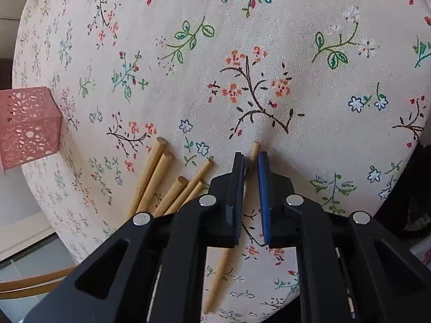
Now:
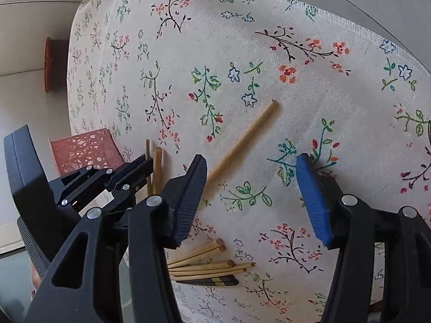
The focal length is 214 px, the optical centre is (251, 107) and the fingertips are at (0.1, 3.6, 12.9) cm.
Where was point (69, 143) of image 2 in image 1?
[9, 96]
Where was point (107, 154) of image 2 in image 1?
[47, 114]
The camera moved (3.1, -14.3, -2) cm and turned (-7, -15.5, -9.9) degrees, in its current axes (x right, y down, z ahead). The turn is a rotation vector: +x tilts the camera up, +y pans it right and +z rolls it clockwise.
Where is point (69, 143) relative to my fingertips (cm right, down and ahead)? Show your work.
Same point in image 1: (9, 96)
Lens distortion: too large to triangulate
Depth ≈ 20.3 cm
Right of the camera ≈ -24.2 cm
Down from the camera ≈ 4.8 cm
From the fingertips = (right, down, depth) − fingertips = (-24.2, 4.8, 20.3) − (0.1, 3.6, 12.9) = (-24.3, 1.2, 7.4) cm
Between the fingers? no
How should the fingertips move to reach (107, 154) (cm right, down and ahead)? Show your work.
Same point in image 1: (47, 114)
Lens distortion: too large to triangulate
Depth ≈ 22.6 cm
Right of the camera ≈ -18.7 cm
Down from the camera ≈ 6.1 cm
From the fingertips = (right, down, depth) − fingertips = (-18.7, 6.1, 22.6) − (0.1, 3.6, 12.9) = (-18.8, 2.5, 9.7) cm
Between the fingers? no
